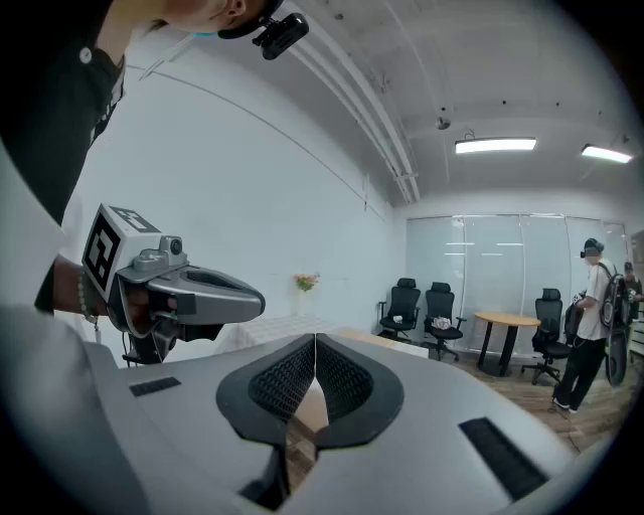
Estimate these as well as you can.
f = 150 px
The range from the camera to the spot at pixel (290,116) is 1.011 meters.
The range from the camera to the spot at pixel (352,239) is 1.692 meters.
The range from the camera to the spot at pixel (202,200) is 0.658 meters.
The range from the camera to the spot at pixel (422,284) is 2.431 meters.
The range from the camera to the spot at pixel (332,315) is 1.458 meters.
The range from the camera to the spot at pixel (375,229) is 2.170 meters.
